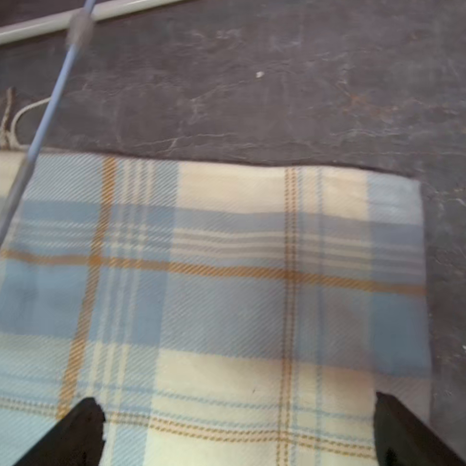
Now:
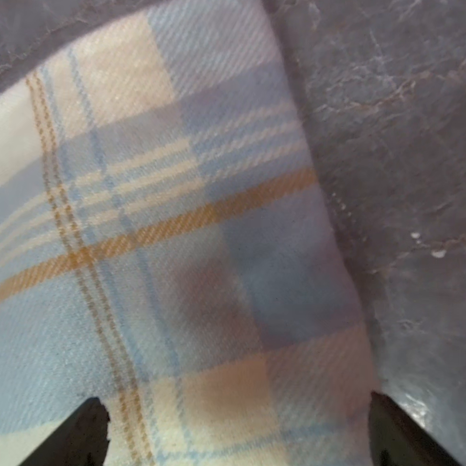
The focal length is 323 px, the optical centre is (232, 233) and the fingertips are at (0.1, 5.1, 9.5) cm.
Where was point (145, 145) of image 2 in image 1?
[347, 235]
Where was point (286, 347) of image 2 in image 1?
[385, 374]
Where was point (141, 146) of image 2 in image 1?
[345, 234]
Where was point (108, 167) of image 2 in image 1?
[324, 236]
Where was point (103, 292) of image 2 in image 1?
[294, 299]
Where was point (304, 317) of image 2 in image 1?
[398, 363]
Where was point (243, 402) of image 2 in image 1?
[358, 393]
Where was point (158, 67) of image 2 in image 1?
[364, 200]
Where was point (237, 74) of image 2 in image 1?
[403, 224]
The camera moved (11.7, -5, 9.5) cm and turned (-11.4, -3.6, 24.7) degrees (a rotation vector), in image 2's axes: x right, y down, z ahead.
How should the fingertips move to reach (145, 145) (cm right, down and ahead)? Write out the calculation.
Match in image 1: (347, 235)
Lens distortion: small
Corrected for the turn = (347, 235) rotated by (11.4, 3.6, -24.7) degrees = (350, 115)
Shift in x = 350 - 145 = 205 px
Pixels from centre = 350 - 232 = 118 px
Depth = (focal length * move right - pixels from centre * move ahead) / shift = (323 * 11.7 - 118 * 9.5) / 205 = (3779.1 - 1121) / 205 = 2658.1 / 205 = 13.0 cm
Right of the camera: about -3.5 cm
Down from the camera: about -3.3 cm
Offset = (right, down, depth) - fingertips = (-3.5, -3.3, 13.0) - (0.1, 5.1, 9.5) = (-3.6, -8.4, 3.5) cm
Is that point where the fingertips would close? no
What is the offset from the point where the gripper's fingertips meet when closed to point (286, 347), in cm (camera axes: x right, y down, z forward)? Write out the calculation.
Match in image 1: (385, 374)
Lens distortion: small
Corrected for the turn = (385, 374) rotated by (11.4, 3.6, -24.7) degrees = (434, 230)
Shift in x = 434 - 286 = 148 px
Pixels from centre = 434 - 232 = 202 px
Depth = (focal length * move right - pixels from centre * move ahead) / shift = (323 * 11.7 - 202 * 9.5) / 148 = (3779.1 - 1919) / 148 = 1860.1 / 148 = 12.6 cm
Right of the camera: about 2.1 cm
Down from the camera: about 4.1 cm
Offset = (right, down, depth) - fingertips = (2.1, 4.1, 12.6) - (0.1, 5.1, 9.5) = (2.0, -1.0, 3.1) cm
Is that point where the fingertips would close? no
